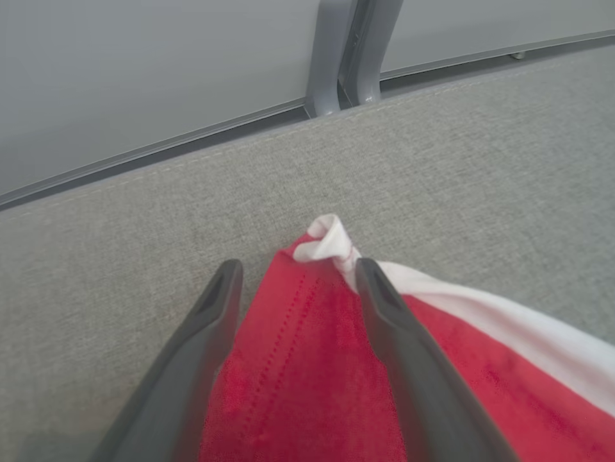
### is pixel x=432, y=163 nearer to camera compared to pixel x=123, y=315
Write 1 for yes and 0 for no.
0

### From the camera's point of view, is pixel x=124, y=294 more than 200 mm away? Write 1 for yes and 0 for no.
0

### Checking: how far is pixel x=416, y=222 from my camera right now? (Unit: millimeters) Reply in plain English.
Judging by eye, pixel x=416, y=222 is 144 mm from the camera.

